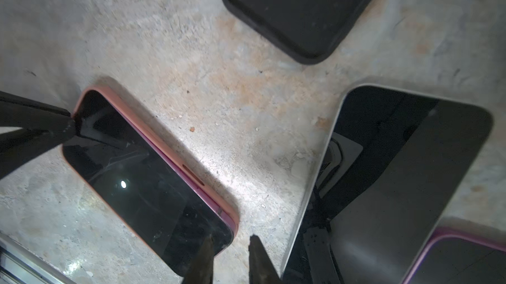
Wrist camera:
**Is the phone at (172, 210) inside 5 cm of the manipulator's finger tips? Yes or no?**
No

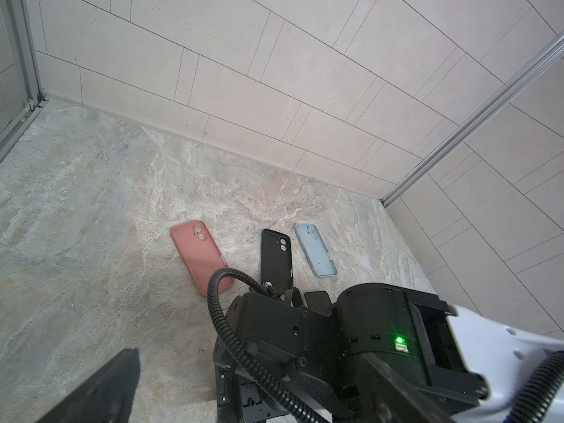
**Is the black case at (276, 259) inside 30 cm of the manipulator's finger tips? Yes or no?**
No

